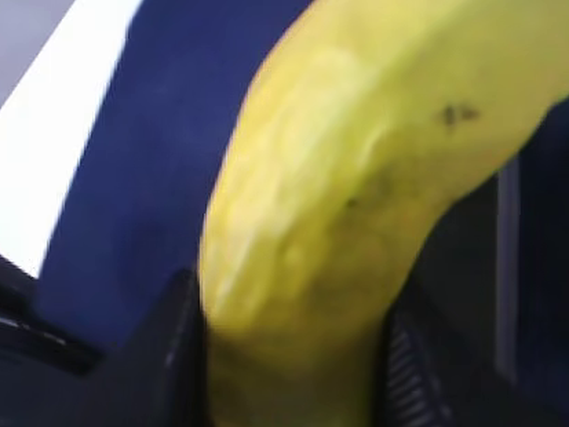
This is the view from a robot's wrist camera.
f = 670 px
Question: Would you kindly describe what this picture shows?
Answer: A yellow banana with a few small dark spots is seen close up, with dark gripper parts at the bottom and dark blue, white and grey surfaces behind it.

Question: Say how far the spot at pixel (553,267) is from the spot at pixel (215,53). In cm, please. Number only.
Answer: 7.8

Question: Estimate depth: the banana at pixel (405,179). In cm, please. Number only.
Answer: 8.1

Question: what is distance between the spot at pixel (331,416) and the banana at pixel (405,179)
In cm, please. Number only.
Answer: 3.6

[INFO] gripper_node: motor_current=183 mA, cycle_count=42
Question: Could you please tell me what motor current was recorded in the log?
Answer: The recorded motor current was 183 mA.

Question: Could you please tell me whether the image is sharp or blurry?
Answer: The image is rather blurry, with soft edges throughout.

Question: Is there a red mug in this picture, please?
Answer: No, there isn't.

